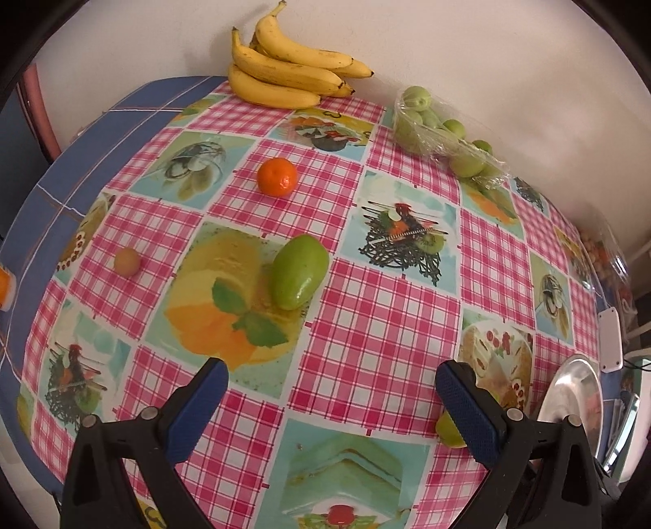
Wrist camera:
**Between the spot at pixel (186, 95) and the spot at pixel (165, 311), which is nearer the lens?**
the spot at pixel (165, 311)

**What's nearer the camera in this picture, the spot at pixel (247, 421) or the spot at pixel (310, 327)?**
the spot at pixel (247, 421)

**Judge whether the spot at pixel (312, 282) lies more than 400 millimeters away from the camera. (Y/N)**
N

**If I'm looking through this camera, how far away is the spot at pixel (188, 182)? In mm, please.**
212 millimeters

